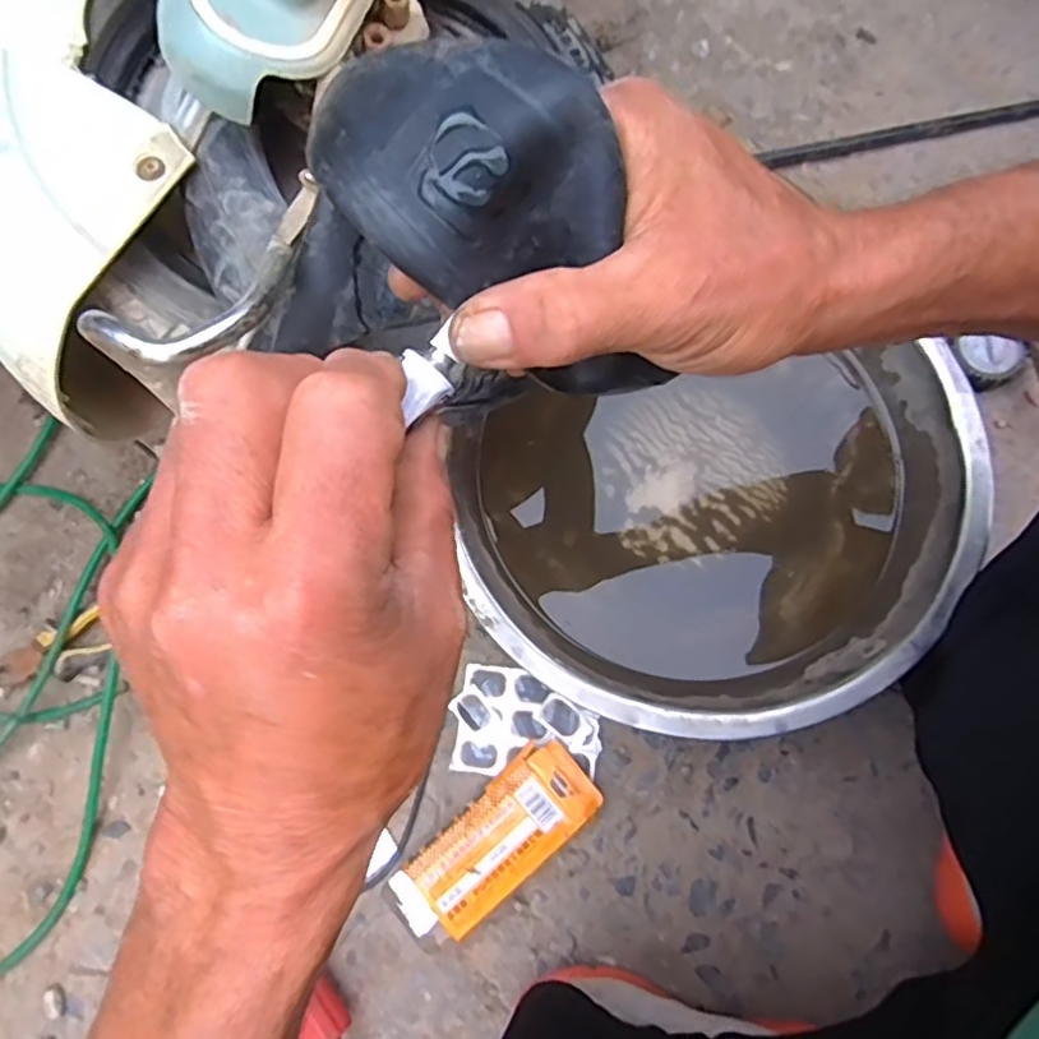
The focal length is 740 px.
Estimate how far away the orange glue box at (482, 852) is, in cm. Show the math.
Endpoints: (409, 928), (578, 763)
Real size ≈ 20.0 cm
Size in pixels = √((578 - 409)² + (928 - 763)²) = 236 px
Depth = focal length × real size / size in pixels = 740 × 20.0 / 236 = 62.7 cm
